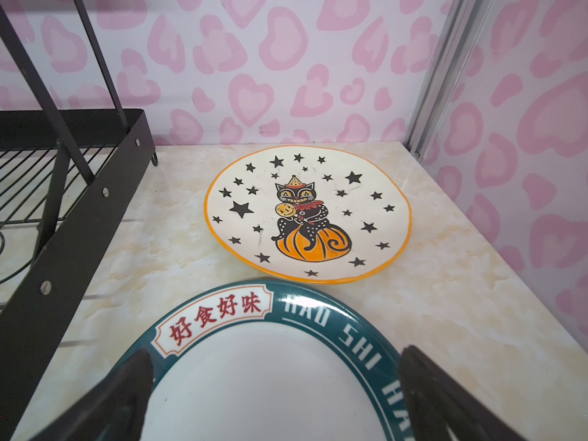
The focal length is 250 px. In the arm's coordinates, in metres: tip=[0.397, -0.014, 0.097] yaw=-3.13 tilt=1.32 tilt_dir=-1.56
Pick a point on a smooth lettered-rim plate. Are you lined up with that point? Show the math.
Smooth lettered-rim plate: at (267, 397)
Going straight down, the gripper lands at: (272, 421)
Gap right in the image ≈ -0.003 m
Gap up in the image ≈ 0.012 m
Image right, in the arm's axes = (cos(yaw), sin(yaw)) = (cos(-3.13), sin(-3.13)) = (-1.000, -0.012)
Image up, in the arm's axes = (-sin(yaw), cos(yaw)) = (0.012, -1.000)
Move = gap right × image right + gap up × image up = -0.003 × (-1.000, -0.012) + 0.012 × (0.012, -1.000) = (0.003, -0.012) m
New position = tip + move = (0.397, -0.014) + (0.003, -0.012) = (0.400, -0.026) m
Length of the move = √(0.003² + (-0.012)²) = 0.012 m
Lined up (within 0.02 m)? 0.012 < 0.02, so yes
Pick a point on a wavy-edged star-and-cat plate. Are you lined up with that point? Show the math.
Wavy-edged star-and-cat plate: at (308, 213)
Going straight down, the gripper lands at: (272, 421)
Gap right in the image ≈ 0.042 m
Gap up in the image ≈ 0.179 m
Image right, in the arm's axes = (cos(yaw), sin(yaw)) = (cos(-3.13), sin(-3.13)) = (-1.000, -0.012)
Image up, in the arm's axes = (-sin(yaw), cos(yaw)) = (0.012, -1.000)
Move = gap right × image right + gap up × image up = 0.042 × (-1.000, -0.012) + 0.179 × (0.012, -1.000) = (-0.040, -0.180) m
New position = tip + move = (0.397, -0.014) + (-0.040, -0.180) = (0.357, -0.194) m
Length of the move = √((-0.040)² + (-0.180)²) = 0.184 m
Lined up (within 0.02 m)? 0.184 ≥ 0.02, so no
